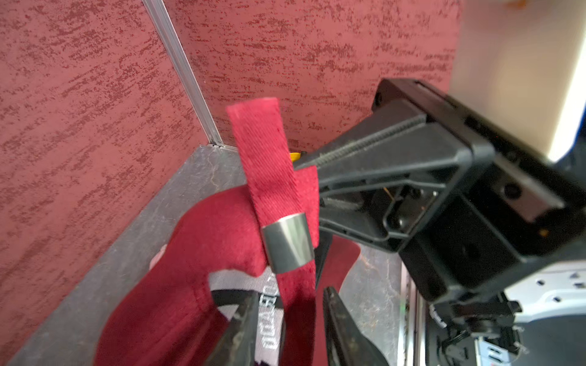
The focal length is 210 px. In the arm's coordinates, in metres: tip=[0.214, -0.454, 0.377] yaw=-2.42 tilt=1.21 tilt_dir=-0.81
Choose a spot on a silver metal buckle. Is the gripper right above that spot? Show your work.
Silver metal buckle: pixel (287, 243)
Where the gripper would land: (291, 298)
Offset right in the image ≈ 0.002 m
Offset up in the image ≈ 0.010 m
Image right, in the arm's axes = (cos(yaw), sin(yaw)) = (cos(-2.42), sin(-2.42)) = (-0.751, -0.661)
Image up, in the arm's axes = (-sin(yaw), cos(yaw)) = (0.661, -0.751)
Move = offset right × image right + offset up × image up = 0.002 × (-0.751, -0.661) + 0.010 × (0.661, -0.751) = (0.005, -0.009) m
Target = tip + move = (0.214, -0.454) + (0.005, -0.009) = (0.219, -0.463) m
Length of the move = √(0.005² + (-0.009)²) = 0.010 m
Lined up (within 0.02 m)? 0.010 < 0.02, so yes
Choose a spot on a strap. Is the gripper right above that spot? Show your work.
Strap: pixel (263, 152)
Where the gripper would land: (291, 298)
Offset right in the image ≈ -0.005 m
Offset up in the image ≈ 0.031 m
Image right, in the arm's axes = (cos(yaw), sin(yaw)) = (cos(-2.42), sin(-2.42)) = (-0.751, -0.661)
Image up, in the arm's axes = (-sin(yaw), cos(yaw)) = (0.661, -0.751)
Move = offset right × image right + offset up × image up = -0.005 × (-0.751, -0.661) + 0.031 × (0.661, -0.751) = (0.024, -0.020) m
Target = tip + move = (0.214, -0.454) + (0.024, -0.020) = (0.238, -0.474) m
Length of the move = √(0.024² + (-0.020)²) = 0.031 m
Lined up (within 0.02 m)? 0.031 ≥ 0.02, so no
